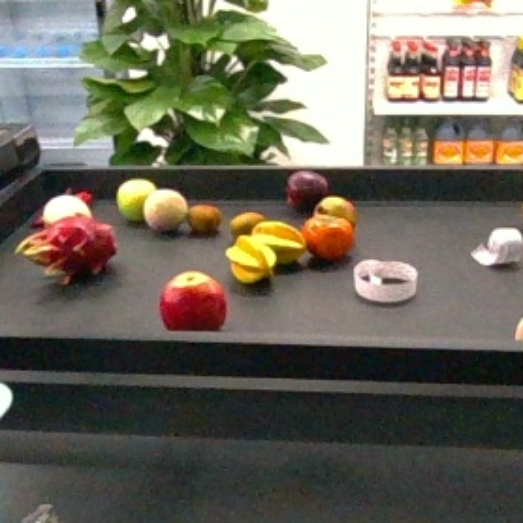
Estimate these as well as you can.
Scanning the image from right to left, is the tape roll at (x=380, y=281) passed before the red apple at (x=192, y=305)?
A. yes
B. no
A
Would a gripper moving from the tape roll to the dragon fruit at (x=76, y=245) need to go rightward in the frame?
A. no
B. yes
A
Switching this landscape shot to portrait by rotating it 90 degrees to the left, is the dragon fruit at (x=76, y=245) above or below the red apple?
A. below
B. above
A
